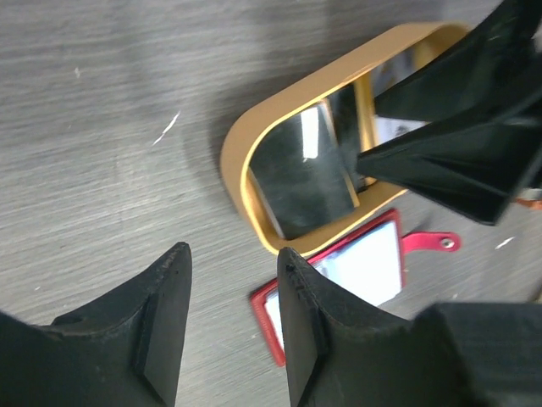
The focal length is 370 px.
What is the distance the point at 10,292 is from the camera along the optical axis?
0.677 ft

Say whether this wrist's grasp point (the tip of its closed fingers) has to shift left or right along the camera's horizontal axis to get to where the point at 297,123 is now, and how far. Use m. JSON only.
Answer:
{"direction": "right", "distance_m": 0.031}

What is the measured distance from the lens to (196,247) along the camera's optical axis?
0.258 m

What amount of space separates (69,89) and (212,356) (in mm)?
238

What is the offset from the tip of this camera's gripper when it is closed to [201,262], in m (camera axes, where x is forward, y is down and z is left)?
(0.117, 0.024, 0.035)

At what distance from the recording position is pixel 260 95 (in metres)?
0.234

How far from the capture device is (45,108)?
17.8 centimetres

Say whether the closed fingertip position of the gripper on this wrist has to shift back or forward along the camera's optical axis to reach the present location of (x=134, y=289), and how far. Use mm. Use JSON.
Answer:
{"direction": "back", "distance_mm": 57}

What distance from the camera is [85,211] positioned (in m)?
0.209

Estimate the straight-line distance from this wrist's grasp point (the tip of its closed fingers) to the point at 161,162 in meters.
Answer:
0.099

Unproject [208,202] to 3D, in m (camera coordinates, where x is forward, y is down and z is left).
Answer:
(0.248, -0.001, 0.043)

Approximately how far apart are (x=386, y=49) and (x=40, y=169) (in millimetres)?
213

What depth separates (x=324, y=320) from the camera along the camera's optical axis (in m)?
0.072

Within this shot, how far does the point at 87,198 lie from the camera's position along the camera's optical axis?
0.207 m

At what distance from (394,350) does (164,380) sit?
0.226ft

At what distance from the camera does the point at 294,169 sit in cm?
22.6

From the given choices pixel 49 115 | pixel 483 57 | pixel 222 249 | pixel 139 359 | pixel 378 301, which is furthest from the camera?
pixel 378 301

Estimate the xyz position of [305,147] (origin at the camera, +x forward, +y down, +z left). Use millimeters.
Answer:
(222, -34, -20)

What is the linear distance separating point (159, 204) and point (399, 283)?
26.2cm

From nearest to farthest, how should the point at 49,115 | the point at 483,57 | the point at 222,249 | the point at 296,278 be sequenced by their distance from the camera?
1. the point at 296,278
2. the point at 49,115
3. the point at 483,57
4. the point at 222,249

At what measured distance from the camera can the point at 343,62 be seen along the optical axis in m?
0.232

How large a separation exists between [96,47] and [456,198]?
208 millimetres

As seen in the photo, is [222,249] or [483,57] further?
[222,249]

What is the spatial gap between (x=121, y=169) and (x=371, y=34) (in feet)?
0.620

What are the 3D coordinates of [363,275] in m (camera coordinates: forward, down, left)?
(0.348, 0.066, -0.085)

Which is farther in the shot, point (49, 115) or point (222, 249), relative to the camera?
point (222, 249)

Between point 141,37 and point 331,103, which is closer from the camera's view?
point 141,37
